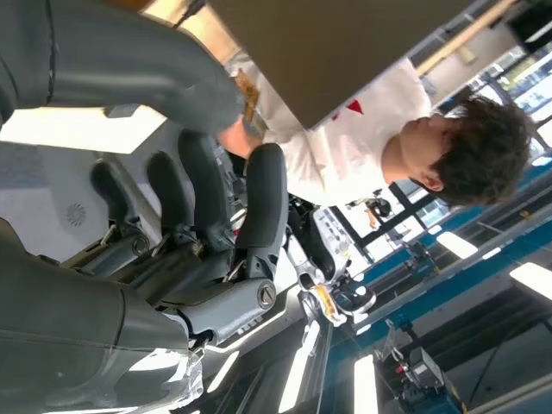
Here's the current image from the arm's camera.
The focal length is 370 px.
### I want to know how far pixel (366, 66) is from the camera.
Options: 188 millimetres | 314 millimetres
314 millimetres

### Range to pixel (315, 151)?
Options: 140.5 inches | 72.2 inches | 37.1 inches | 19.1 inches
37.1 inches

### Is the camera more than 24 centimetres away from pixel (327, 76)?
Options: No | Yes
Yes

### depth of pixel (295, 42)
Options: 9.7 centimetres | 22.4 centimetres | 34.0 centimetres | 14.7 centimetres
34.0 centimetres

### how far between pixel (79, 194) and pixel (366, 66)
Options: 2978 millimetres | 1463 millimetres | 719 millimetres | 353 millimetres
1463 millimetres

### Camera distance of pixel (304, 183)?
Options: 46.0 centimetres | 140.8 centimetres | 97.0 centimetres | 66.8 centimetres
97.0 centimetres

